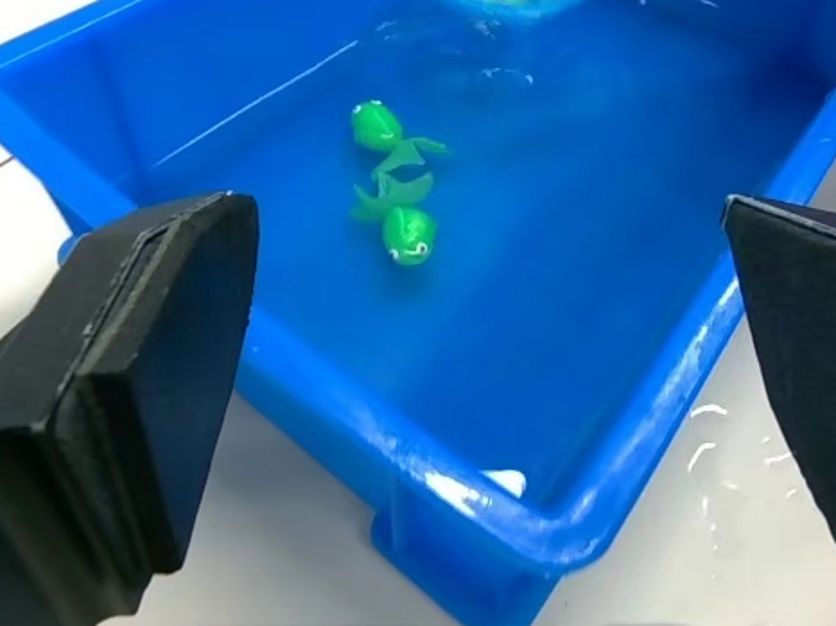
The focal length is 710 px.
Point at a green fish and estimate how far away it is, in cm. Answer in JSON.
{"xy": [375, 124], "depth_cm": 25.4}
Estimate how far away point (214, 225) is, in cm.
7.7
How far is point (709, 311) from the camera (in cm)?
15.5
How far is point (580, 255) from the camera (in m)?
0.24
